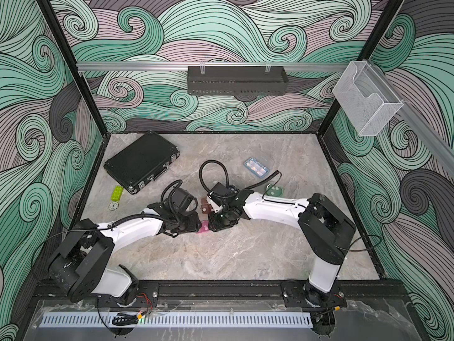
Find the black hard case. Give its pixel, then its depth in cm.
(135, 166), 102.3 cm
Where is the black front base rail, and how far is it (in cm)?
(358, 293), 76.4 cm
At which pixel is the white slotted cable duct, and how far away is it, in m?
(95, 320), 0.707 m
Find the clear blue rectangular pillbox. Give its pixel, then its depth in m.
(259, 168), 1.079 m
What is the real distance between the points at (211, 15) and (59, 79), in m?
0.638
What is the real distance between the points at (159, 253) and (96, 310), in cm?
24.7
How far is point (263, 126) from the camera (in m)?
1.249
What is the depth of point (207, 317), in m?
0.713
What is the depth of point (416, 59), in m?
0.735
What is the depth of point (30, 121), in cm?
74.2
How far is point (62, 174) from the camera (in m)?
0.923
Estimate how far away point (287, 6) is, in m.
0.820
